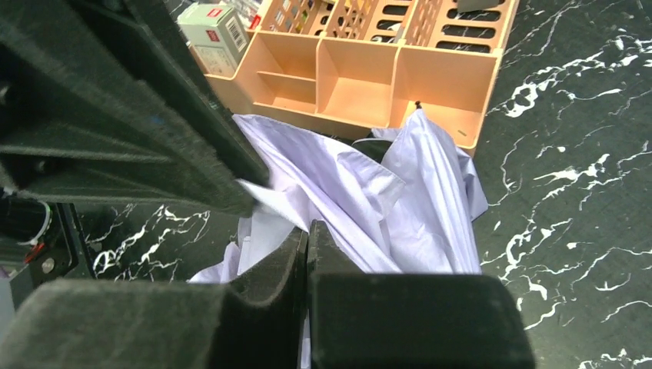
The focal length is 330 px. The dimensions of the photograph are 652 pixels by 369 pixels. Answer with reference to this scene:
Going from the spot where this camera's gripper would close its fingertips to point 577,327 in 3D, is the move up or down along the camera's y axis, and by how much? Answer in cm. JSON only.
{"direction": "down", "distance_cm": 9.4}

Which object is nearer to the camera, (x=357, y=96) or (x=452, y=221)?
(x=452, y=221)

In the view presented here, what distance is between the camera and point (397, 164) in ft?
0.829

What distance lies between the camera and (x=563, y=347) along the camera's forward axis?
0.263 m

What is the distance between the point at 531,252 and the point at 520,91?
0.164 metres

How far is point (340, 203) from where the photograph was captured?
17.9 cm

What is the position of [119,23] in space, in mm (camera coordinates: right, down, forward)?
(-61, -48, 96)

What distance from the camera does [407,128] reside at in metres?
0.244

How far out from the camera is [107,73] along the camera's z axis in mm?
87

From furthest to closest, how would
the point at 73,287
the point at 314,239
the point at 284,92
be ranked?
1. the point at 284,92
2. the point at 314,239
3. the point at 73,287

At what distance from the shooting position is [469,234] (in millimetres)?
226

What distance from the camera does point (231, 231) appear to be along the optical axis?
1.280 feet

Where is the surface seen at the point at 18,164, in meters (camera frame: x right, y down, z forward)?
(-0.099, -0.007, 0.106)

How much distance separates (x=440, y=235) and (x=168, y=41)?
0.641 ft

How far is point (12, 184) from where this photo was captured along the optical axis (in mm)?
107

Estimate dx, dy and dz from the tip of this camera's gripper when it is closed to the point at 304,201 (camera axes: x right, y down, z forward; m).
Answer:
(-0.002, -0.012, 0.004)

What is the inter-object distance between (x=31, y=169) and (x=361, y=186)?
5.69 inches

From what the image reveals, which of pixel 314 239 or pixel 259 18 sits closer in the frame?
pixel 314 239

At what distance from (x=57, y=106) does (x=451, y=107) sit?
33.8 cm

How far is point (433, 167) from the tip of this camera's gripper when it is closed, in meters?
0.128

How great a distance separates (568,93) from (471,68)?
12.0cm

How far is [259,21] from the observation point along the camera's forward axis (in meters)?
0.387

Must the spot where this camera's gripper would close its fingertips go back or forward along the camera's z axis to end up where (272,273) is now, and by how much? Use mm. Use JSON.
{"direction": "back", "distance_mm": 64}

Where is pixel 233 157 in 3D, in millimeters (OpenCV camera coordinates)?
(-36, -12, 130)

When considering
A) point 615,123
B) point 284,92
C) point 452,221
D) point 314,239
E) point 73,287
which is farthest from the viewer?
point 284,92

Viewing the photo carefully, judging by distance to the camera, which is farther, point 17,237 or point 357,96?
point 17,237
